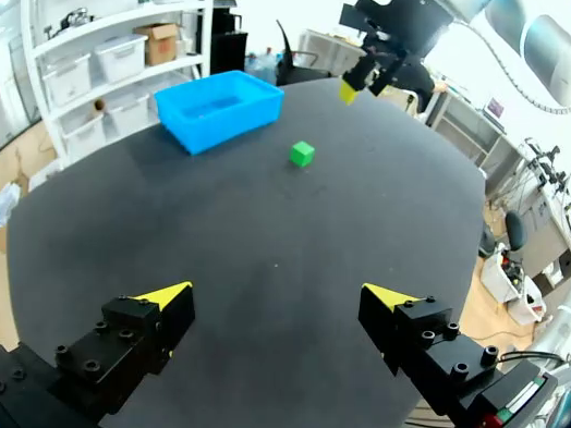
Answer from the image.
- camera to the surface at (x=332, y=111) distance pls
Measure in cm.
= 57.9
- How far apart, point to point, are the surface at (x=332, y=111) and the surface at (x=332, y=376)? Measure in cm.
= 59.8
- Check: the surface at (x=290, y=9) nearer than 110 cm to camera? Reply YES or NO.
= NO
